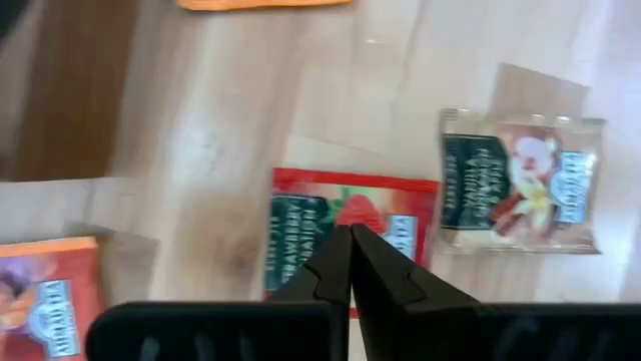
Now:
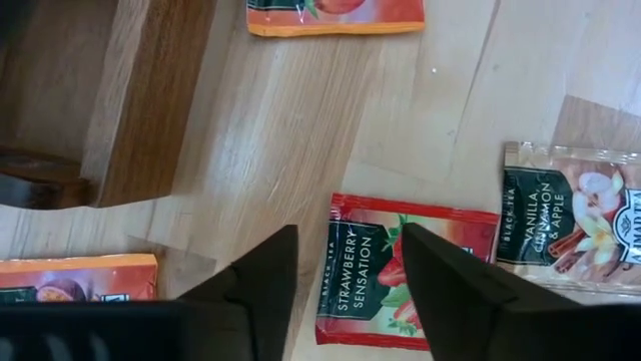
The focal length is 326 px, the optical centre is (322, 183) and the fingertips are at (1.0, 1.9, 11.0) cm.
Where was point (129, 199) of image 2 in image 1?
[51, 176]
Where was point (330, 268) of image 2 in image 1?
[274, 243]
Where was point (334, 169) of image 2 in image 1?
[274, 144]
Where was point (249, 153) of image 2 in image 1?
[188, 131]
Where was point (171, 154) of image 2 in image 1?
[104, 133]
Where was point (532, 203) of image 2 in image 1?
[469, 168]
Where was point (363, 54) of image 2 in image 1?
[298, 26]
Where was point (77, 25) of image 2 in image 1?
out of view
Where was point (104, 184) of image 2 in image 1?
[14, 158]
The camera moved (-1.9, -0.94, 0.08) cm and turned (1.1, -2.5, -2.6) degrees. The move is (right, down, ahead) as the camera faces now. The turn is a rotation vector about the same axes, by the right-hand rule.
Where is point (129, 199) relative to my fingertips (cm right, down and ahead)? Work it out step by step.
In image 1: (51, 176)
Lens distortion: small
With the camera's turn undone = (51, 176) rotated by (-1.1, 2.5, 2.6) degrees = (75, 171)
Shift in x = 75 - 129 = -54 px
Pixels from centre = 75 - 322 = -247 px
Depth = (focal length * move right - pixels from centre * move ahead) / shift = (326 * (-1.9) - (-247) * 0.08) / (-54) = (-619.4 - (-19.76)) / (-54) = -599.64 / (-54) = 11.1 cm
Right of the camera = (x - centre x) * depth / focal length = (129 - 322) * 11.1 / 326 = -6.6 cm
Down from the camera = (y - centre y) * depth / focal length = (199 - 183) * 11.1 / 326 = 0.5 cm
From the fingertips = (right, down, depth) - fingertips = (-6.6, 0.5, 11.1) - (1.0, 1.9, 11.0) = (-7.6, -1.4, 0.1) cm
Would closing now pinch that exact spot? no
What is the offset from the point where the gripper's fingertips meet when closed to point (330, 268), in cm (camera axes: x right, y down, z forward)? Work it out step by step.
In image 1: (274, 243)
Lens distortion: small
With the camera's turn undone = (274, 243) rotated by (-1.1, 2.5, 2.6) degrees = (285, 247)
Shift in x = 285 - 330 = -45 px
Pixels from centre = 285 - 322 = -37 px
Depth = (focal length * move right - pixels from centre * move ahead) / shift = (326 * (-1.9) - (-37) * 0.08) / (-45) = (-619.4 - (-2.96)) / (-45) = -616.44 / (-45) = 13.7 cm
Right of the camera = (x - centre x) * depth / focal length = (330 - 322) * 13.7 / 326 = 0.3 cm
Down from the camera = (y - centre y) * depth / focal length = (268 - 183) * 13.7 / 326 = 3.6 cm
From the fingertips = (right, down, depth) - fingertips = (0.3, 3.6, 13.7) - (1.0, 1.9, 11.0) = (-0.7, 1.7, 2.7) cm
Would closing now pinch that exact spot? no
